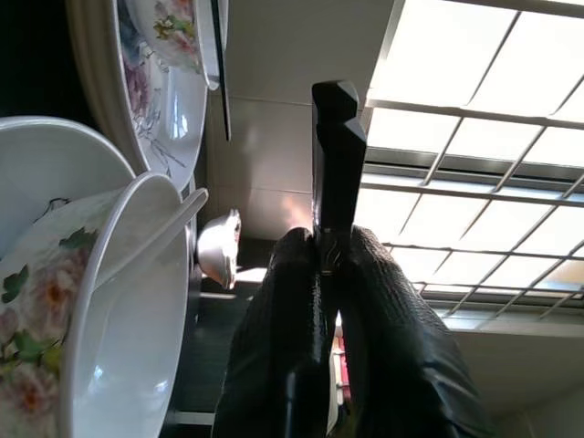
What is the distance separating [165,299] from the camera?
0.749 feet

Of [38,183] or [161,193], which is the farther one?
[161,193]

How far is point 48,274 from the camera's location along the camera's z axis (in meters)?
0.124

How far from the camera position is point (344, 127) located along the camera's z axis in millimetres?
68

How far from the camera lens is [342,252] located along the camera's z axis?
0.080 m

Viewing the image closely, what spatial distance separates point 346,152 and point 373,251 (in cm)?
2.3

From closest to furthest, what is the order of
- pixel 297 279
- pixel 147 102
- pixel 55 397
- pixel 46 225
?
pixel 297 279 → pixel 55 397 → pixel 46 225 → pixel 147 102

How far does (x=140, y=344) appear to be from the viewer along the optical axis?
21.6 centimetres

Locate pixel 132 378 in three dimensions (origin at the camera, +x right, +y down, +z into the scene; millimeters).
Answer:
(-89, 92, 205)

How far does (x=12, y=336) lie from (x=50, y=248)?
0.030m

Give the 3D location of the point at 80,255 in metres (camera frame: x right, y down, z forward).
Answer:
(-0.071, 0.015, 0.124)

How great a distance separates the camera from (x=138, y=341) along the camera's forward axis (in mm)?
215

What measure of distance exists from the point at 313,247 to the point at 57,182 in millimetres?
125

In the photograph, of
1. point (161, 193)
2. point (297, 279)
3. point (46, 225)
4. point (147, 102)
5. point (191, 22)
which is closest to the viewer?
point (297, 279)

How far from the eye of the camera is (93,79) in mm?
171

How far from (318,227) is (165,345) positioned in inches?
7.15

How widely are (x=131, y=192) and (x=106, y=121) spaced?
70mm

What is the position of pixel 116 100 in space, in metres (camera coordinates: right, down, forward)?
(-0.084, -0.054, 0.176)

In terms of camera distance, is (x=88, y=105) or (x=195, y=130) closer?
(x=88, y=105)

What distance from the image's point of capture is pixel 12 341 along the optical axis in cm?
11.9

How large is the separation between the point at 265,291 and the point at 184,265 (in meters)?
0.175

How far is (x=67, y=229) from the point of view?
0.441 ft

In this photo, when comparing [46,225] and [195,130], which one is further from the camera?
[195,130]
